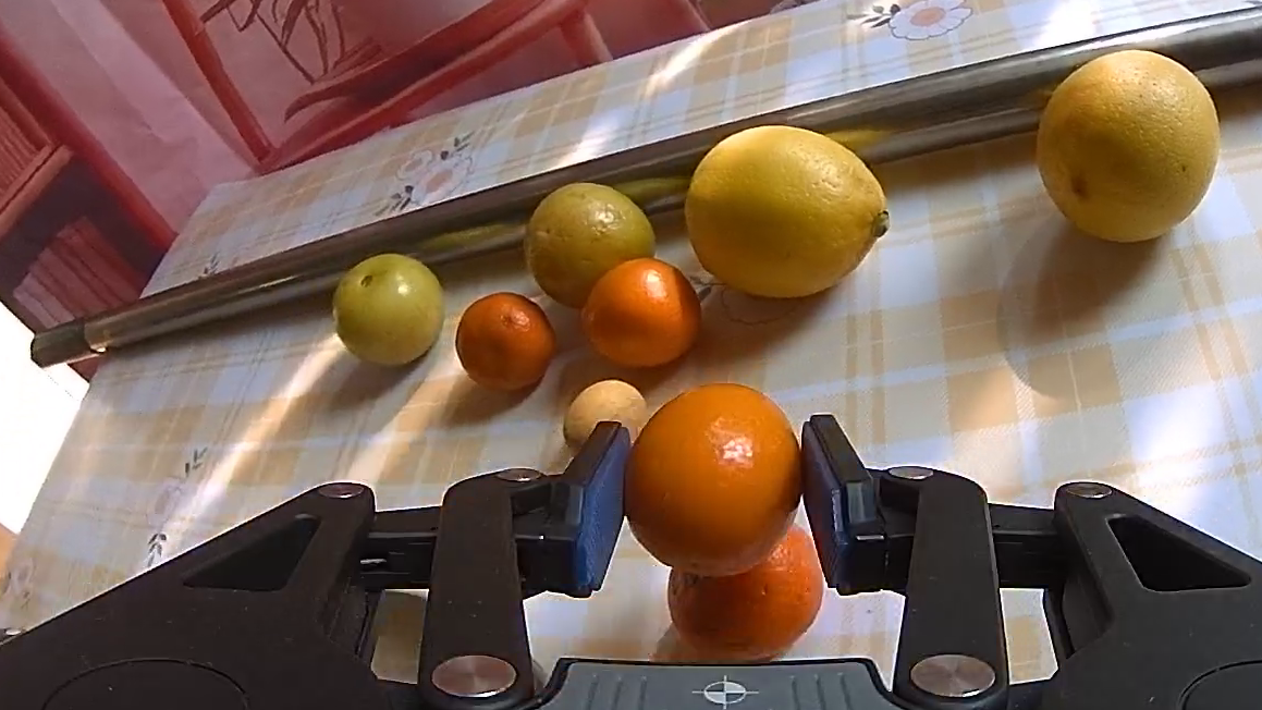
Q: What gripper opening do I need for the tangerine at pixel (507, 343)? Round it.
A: 4 cm.
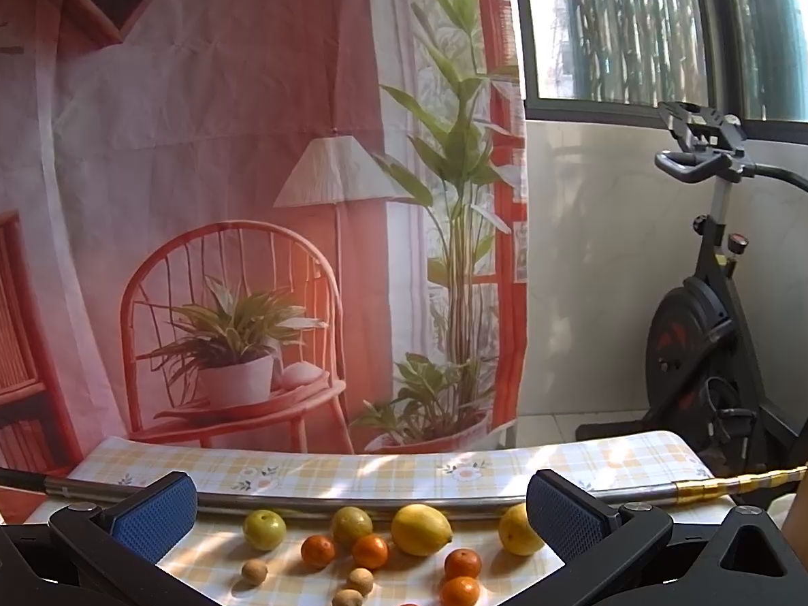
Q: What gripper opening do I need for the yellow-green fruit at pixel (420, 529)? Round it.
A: 6 cm.
